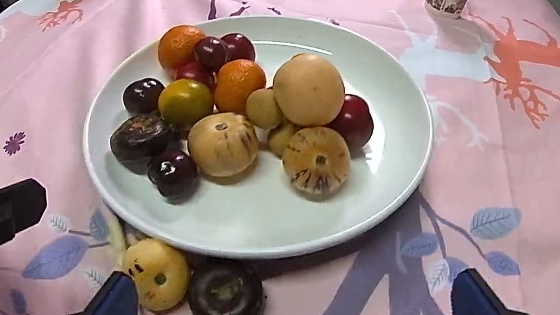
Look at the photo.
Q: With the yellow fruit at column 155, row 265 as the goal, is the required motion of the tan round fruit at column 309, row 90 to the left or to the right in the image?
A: Left
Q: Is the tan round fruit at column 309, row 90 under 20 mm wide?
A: No
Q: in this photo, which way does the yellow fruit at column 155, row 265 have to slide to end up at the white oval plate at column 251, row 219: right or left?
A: Right
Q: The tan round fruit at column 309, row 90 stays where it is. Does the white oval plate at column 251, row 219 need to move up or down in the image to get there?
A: Up
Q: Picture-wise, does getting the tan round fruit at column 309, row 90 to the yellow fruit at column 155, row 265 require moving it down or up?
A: Down
